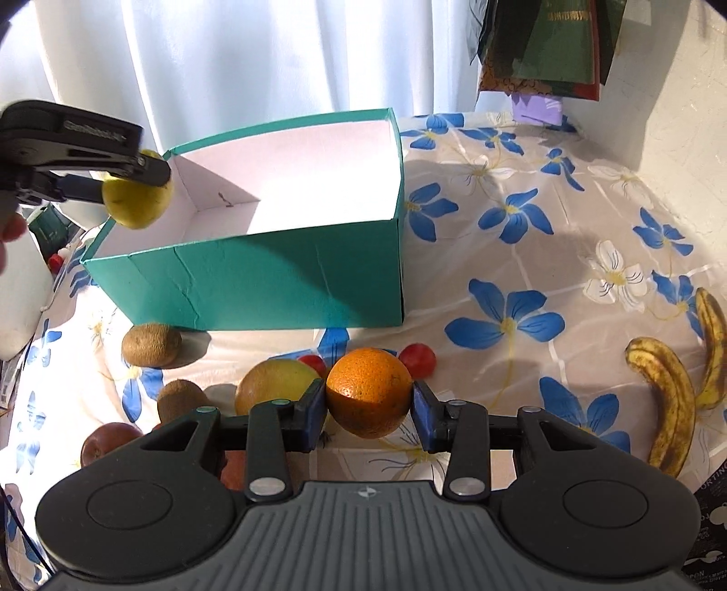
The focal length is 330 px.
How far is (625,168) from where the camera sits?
395 mm

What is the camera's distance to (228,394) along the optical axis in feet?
0.827

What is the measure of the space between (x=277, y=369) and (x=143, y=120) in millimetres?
512

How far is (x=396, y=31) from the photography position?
40.3 centimetres

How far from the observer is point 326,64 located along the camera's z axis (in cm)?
44.2

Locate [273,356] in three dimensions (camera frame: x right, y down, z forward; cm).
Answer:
(-7.7, 4.1, 26.9)

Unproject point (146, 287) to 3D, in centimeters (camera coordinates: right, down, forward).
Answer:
(-18.7, -1.5, 24.3)

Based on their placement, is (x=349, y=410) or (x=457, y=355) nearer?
(x=349, y=410)

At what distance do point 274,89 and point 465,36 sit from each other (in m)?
0.333

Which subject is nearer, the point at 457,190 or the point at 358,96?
the point at 457,190

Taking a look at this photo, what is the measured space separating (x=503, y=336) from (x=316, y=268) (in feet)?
0.509

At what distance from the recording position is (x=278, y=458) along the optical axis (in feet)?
0.218

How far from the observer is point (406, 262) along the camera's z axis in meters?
0.318

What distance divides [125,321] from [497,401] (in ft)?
1.254

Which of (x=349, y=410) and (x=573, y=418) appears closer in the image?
(x=349, y=410)

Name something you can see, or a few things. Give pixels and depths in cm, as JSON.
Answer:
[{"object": "red apple", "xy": [108, 442], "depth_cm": 17.5}, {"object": "yellowish round fruit", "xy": [274, 386], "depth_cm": 18.9}]

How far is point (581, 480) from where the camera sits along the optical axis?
0.051m

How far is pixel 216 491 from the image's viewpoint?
51 millimetres
